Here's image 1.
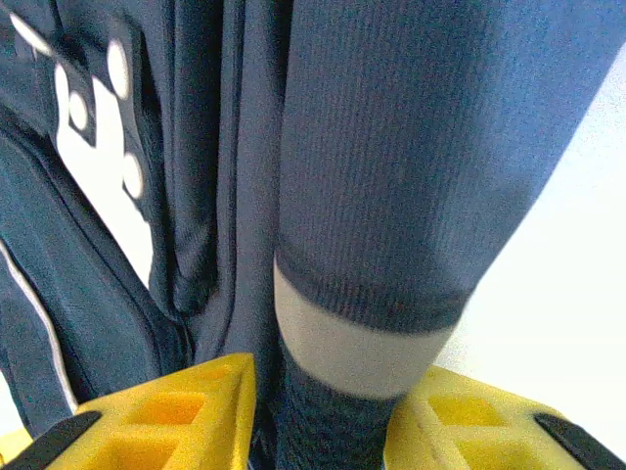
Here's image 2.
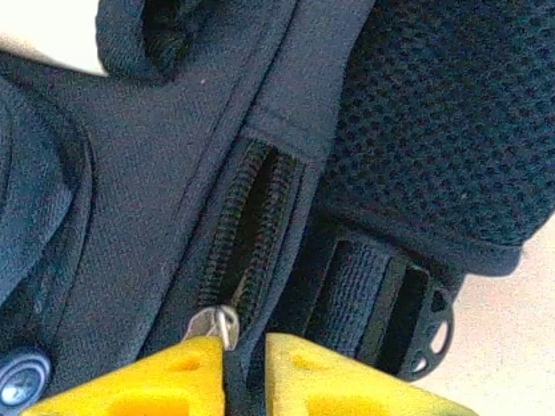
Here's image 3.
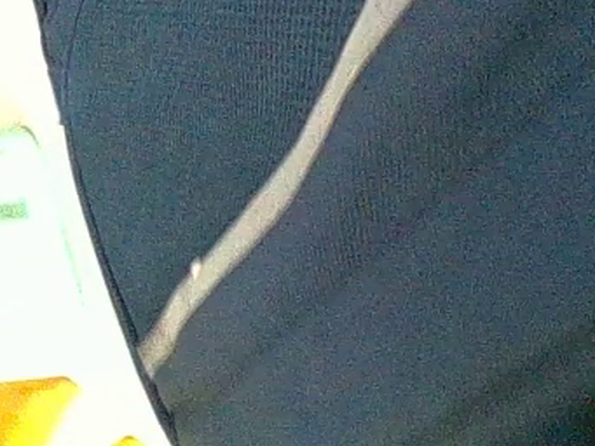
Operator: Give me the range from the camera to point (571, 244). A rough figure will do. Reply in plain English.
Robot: 9 cm from the camera.
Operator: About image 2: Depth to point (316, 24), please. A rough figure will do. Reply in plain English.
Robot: Point (316, 24) sits about 10 cm away.
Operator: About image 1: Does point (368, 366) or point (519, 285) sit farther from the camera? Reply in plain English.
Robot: It's point (519, 285).
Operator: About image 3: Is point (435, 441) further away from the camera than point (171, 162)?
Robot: No.
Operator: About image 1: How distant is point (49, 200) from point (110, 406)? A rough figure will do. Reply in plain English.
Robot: I get 15 cm.
